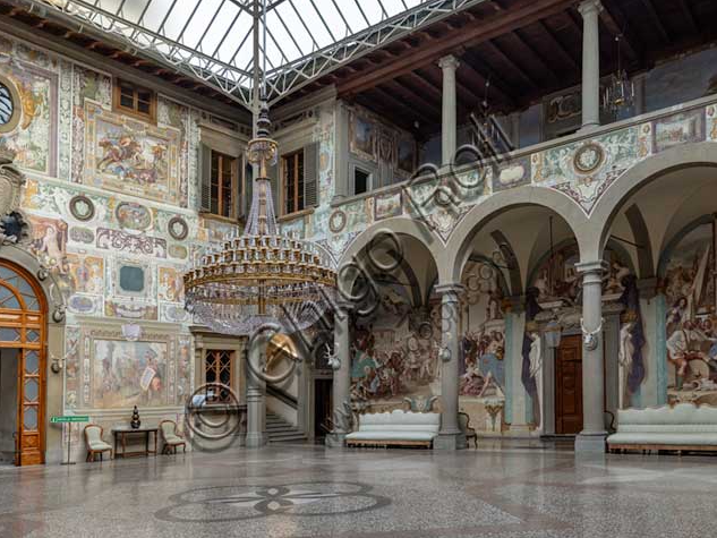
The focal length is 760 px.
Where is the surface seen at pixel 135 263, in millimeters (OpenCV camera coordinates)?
(-4883, -124, 16615)

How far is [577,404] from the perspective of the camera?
1728 cm

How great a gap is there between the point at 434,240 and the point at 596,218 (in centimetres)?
355

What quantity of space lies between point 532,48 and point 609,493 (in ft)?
35.7

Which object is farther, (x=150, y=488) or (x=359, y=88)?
(x=359, y=88)

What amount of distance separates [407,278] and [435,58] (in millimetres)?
5843

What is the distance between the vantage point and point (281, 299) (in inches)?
469

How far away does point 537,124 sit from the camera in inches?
713

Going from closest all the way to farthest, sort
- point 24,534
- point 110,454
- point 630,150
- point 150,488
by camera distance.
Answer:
1. point 24,534
2. point 150,488
3. point 630,150
4. point 110,454

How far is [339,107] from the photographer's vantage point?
18233mm

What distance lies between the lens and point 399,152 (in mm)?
19985

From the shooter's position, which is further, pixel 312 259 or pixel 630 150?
pixel 630 150

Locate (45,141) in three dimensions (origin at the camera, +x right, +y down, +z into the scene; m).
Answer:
(-6.38, -2.61, 15.47)

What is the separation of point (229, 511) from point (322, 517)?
1100 millimetres

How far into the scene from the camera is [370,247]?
17208 millimetres

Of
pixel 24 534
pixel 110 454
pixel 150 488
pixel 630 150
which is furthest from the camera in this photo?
pixel 110 454

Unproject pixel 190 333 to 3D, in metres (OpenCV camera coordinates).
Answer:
(-3.87, 1.49, 17.55)

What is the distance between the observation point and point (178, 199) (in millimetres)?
17749

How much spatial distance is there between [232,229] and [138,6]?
5.57m

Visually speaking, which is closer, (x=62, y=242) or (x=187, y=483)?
(x=187, y=483)

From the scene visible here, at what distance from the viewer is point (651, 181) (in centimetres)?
1300

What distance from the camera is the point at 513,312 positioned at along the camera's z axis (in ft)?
59.4

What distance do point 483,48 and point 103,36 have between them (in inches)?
312
